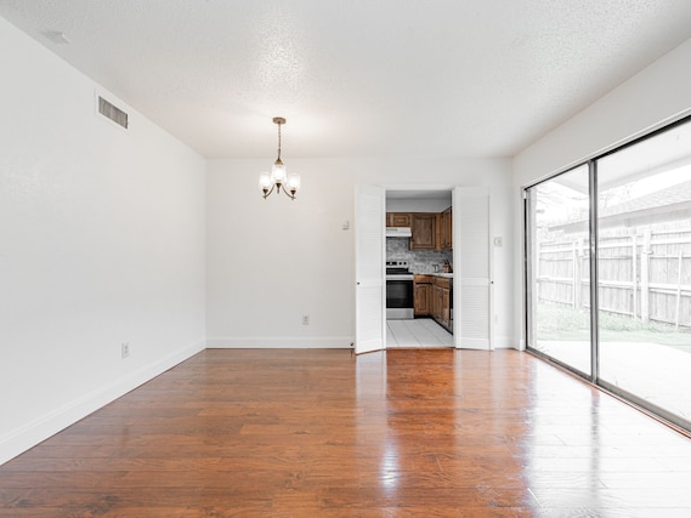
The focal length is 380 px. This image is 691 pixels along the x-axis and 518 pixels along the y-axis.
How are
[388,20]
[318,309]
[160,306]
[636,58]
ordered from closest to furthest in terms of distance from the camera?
[388,20], [636,58], [160,306], [318,309]

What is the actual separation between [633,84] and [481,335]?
310cm

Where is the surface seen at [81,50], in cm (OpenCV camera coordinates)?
(-172, -136, 253)

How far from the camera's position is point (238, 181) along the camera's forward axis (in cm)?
504

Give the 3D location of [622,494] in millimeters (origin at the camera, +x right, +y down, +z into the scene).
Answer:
(1333, 1133, 1785)

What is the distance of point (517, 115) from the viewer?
3.53 m

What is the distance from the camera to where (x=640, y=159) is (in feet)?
9.55

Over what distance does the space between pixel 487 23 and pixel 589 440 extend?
2.59 metres

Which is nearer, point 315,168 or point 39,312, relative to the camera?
point 39,312

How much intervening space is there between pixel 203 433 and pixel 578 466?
2.25 meters

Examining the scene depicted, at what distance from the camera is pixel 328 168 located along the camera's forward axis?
16.4 ft

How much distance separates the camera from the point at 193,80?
9.54 feet

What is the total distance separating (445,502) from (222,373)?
2.74 meters

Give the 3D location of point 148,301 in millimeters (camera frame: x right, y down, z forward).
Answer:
(-1886, 409, 3707)

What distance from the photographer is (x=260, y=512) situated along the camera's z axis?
5.59ft

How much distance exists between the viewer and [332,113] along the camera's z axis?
138 inches

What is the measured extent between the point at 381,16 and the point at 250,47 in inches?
34.4

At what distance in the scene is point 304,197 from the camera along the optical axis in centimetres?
500

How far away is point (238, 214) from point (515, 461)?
4130 millimetres

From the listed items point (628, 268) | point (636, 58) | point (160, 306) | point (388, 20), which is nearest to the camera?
point (388, 20)

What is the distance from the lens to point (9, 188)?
225 centimetres

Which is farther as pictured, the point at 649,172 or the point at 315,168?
the point at 315,168

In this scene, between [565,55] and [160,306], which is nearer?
[565,55]
